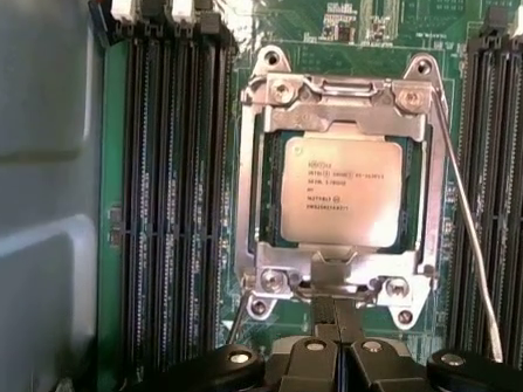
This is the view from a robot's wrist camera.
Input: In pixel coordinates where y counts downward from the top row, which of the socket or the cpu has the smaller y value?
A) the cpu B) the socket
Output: B)
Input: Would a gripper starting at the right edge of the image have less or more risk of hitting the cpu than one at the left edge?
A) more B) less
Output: A)
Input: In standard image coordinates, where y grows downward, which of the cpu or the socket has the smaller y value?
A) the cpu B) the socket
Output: B)
